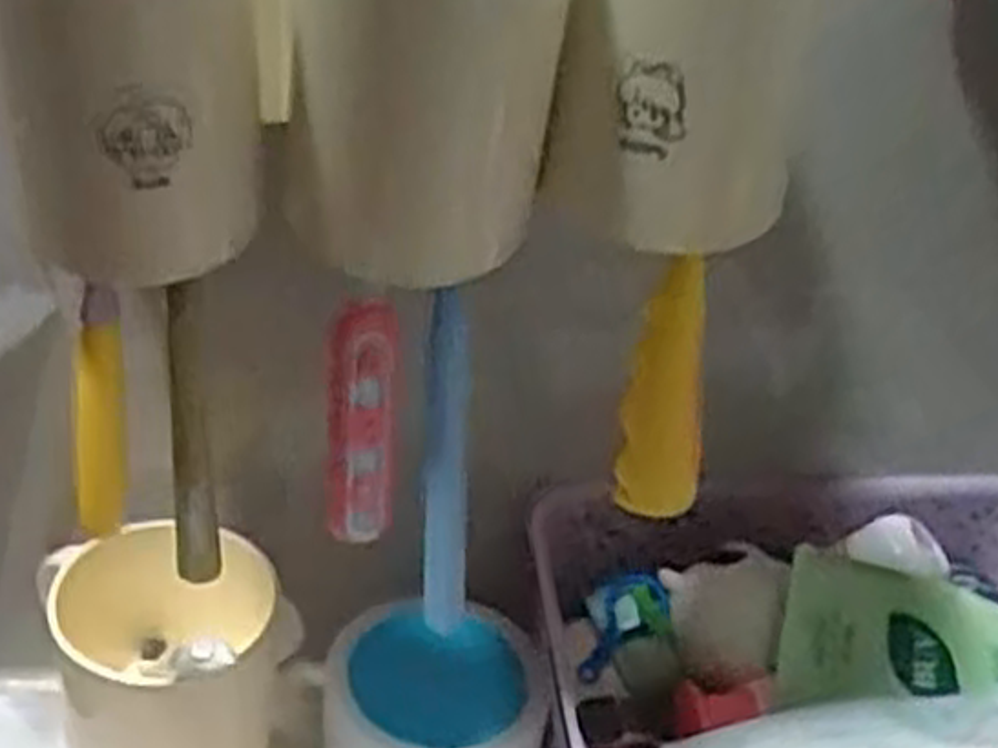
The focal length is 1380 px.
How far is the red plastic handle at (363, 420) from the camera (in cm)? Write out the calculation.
Opposite edges: (364, 297), (358, 544)
True span ≈ 7.2 cm
Span in pixels = sqrt((364 - 358)^2 + (544 - 297)^2) = 247 px
Distance = focal length * true span / span in pixels = 1380 * 7.2 / 247 = 40.2 cm
